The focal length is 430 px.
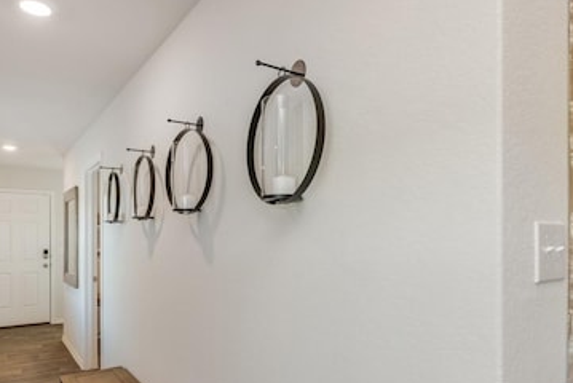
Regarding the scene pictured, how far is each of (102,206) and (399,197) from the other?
3.24m

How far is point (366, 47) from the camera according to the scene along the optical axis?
114 centimetres

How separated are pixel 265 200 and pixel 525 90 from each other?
720mm

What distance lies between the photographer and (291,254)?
4.40 feet

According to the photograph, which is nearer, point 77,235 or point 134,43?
point 134,43

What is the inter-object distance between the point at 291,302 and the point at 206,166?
80 cm

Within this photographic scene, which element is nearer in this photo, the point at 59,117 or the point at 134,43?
the point at 134,43

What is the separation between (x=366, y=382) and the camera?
105 centimetres

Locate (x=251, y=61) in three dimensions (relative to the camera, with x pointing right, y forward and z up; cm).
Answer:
(-14, 163, 47)

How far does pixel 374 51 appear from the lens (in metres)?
1.12

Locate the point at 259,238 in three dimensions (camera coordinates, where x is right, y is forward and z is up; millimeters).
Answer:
(-100, 1498, -173)

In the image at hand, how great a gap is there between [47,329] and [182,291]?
4899 mm

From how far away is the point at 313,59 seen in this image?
1.32 m

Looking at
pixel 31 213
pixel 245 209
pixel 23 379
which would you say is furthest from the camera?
pixel 31 213

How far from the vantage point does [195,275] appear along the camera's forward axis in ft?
6.32

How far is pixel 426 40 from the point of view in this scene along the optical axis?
0.99 meters

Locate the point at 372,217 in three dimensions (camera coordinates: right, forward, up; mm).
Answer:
(210, 1072, -71)

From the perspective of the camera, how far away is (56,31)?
231cm

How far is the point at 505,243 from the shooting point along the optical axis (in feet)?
2.72

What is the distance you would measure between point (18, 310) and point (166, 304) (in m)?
5.01

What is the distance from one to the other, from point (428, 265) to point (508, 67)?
0.42m

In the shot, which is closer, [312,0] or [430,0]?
[430,0]

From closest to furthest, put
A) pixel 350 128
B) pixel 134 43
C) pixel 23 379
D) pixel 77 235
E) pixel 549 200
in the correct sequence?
1. pixel 549 200
2. pixel 350 128
3. pixel 134 43
4. pixel 23 379
5. pixel 77 235
